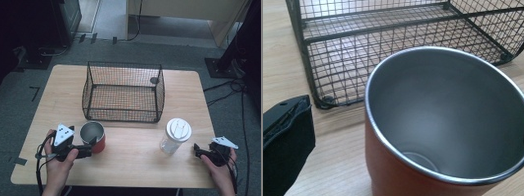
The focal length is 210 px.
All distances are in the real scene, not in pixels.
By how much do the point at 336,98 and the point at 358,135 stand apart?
0.05 metres

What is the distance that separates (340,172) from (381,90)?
12.0cm

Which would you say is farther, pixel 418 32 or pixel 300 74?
pixel 418 32

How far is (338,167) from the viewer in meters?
0.21

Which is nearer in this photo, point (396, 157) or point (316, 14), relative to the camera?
point (396, 157)

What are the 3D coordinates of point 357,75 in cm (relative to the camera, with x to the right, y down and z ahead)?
(-5.0, -3.1, 29.2)

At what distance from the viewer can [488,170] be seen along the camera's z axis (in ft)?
0.42

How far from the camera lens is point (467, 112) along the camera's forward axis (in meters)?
0.15

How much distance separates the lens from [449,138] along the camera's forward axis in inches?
6.69

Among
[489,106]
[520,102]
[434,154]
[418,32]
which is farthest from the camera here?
[418,32]

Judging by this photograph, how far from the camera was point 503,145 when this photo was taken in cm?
12.5

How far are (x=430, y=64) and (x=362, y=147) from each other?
0.13 meters

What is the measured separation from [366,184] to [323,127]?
8.1cm

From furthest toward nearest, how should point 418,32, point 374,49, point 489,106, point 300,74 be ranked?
point 418,32
point 374,49
point 300,74
point 489,106

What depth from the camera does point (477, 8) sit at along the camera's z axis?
482mm

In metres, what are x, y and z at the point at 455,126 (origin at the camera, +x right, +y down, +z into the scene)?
(0.048, 0.022, 0.163)

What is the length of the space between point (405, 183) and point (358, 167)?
131mm

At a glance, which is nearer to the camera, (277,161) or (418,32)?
(277,161)

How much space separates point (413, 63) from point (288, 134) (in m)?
0.09

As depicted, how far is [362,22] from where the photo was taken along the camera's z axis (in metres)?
0.39

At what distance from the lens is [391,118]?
0.16m

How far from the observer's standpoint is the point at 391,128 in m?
0.17

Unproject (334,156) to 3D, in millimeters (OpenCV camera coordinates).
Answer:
(-61, 60, 220)
